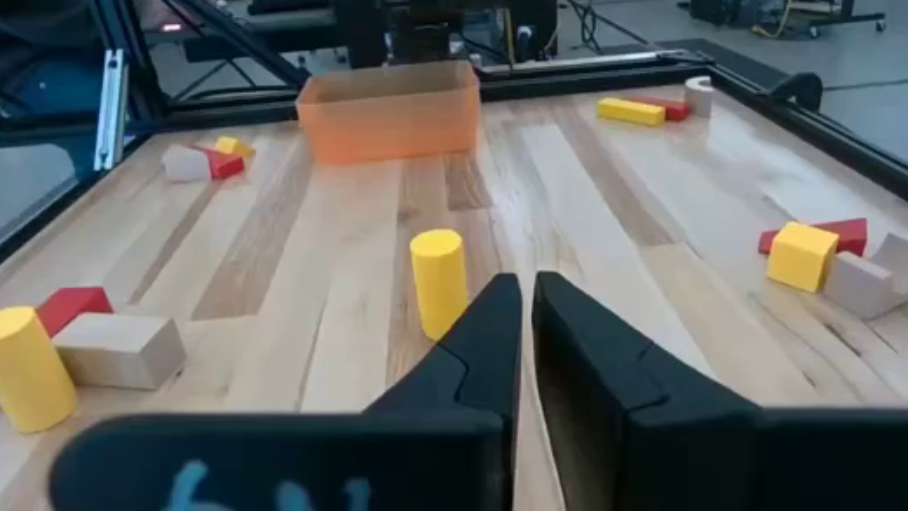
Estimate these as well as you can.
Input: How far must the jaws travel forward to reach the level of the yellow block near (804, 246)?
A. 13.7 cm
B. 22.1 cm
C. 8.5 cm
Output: B
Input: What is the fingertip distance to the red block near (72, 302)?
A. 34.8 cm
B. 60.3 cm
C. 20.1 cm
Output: A
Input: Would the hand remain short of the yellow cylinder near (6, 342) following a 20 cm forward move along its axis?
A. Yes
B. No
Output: B
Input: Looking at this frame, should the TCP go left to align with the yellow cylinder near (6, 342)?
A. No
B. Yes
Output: B
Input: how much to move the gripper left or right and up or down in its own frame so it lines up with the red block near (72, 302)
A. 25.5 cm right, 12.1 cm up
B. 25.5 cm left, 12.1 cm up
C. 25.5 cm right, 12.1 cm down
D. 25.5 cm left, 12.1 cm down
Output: D
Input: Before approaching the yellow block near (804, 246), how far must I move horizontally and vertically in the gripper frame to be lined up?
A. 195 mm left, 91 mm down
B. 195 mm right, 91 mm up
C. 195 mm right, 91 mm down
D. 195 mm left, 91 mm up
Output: C
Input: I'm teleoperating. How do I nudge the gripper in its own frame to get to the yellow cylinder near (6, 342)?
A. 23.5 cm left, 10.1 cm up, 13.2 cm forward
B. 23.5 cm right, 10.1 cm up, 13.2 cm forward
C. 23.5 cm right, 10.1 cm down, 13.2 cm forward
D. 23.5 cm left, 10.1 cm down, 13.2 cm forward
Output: D
